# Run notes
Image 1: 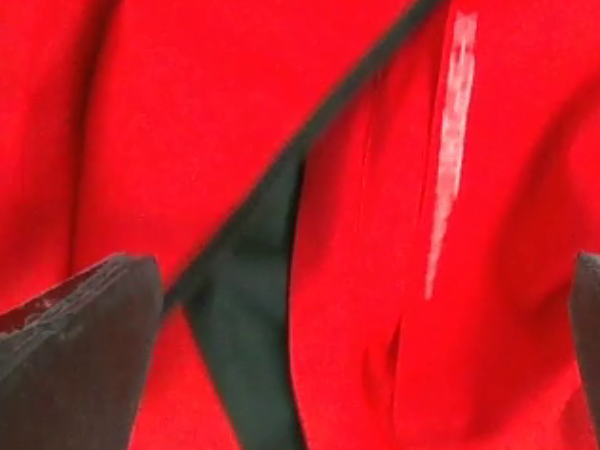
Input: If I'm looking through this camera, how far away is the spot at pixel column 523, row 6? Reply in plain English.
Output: Looks like 24.9cm.
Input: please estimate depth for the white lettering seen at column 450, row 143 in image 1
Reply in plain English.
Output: The white lettering seen at column 450, row 143 in image 1 sits about 24.9cm away.
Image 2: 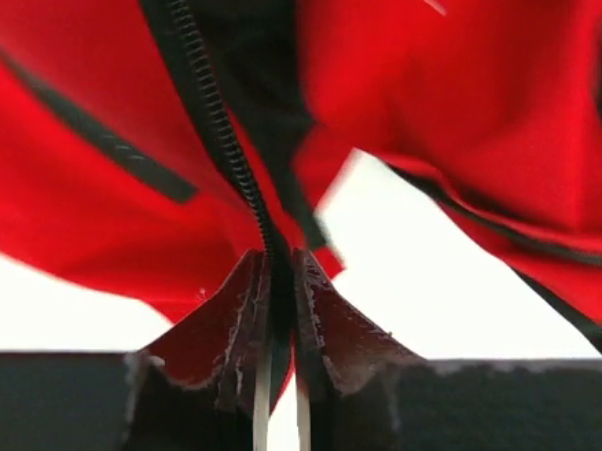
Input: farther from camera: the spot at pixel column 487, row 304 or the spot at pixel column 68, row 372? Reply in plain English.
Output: The spot at pixel column 487, row 304 is farther.
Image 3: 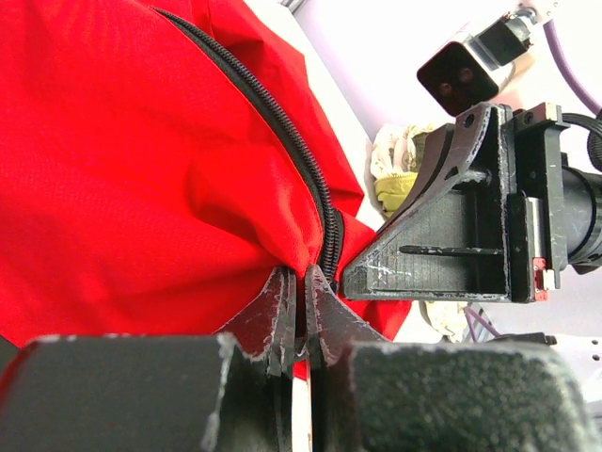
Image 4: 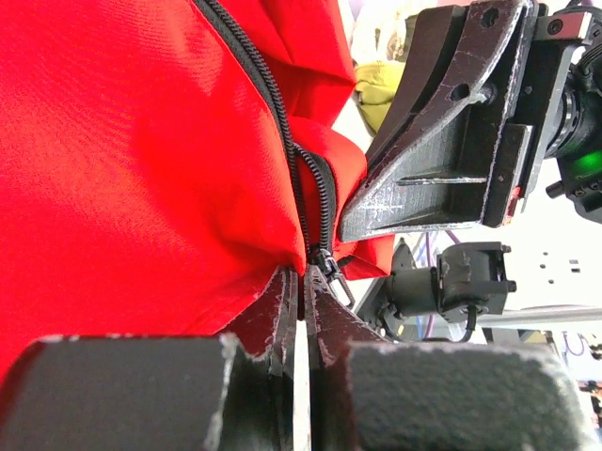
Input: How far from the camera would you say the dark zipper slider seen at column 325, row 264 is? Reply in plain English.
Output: The camera is 14.1cm from the dark zipper slider seen at column 325, row 264.
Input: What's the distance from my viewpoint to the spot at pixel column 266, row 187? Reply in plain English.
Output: About 11.9cm.
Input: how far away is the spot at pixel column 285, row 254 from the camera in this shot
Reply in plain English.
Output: It's roughly 12.9cm from the lens.
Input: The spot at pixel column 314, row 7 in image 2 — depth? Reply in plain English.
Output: Somewhere near 19.4cm.
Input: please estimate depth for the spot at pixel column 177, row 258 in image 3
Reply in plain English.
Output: Close to 13.4cm.
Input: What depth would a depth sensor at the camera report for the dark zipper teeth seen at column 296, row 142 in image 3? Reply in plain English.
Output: About 15.1cm.
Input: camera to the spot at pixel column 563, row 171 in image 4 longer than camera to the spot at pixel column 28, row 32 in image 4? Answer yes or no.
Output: Yes.
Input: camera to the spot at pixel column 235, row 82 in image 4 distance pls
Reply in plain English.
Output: It's roughly 11.7cm from the lens.
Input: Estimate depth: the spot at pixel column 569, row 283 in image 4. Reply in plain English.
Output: Roughly 38.7cm from the viewpoint.
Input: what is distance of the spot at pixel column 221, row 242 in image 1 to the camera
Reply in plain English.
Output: I'd say 23.9cm.
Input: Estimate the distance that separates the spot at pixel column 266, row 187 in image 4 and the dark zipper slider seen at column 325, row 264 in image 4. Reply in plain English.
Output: Approximately 4.0cm.
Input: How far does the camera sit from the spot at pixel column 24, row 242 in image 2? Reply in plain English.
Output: 26.5cm from the camera.
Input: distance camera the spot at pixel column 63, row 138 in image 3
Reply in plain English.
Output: It's roughly 13.8cm from the lens.
